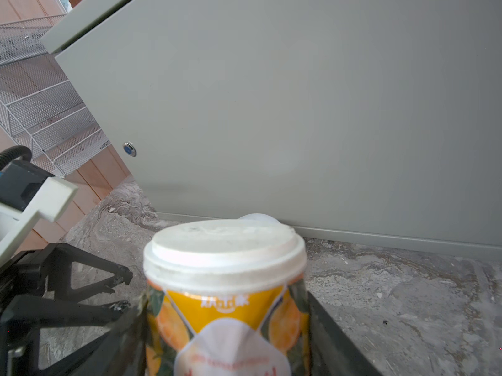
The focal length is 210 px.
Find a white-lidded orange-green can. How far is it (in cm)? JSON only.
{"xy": [229, 317], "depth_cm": 5.8}
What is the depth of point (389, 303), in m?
0.23
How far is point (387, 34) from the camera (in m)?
0.15
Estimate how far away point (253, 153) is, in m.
0.27
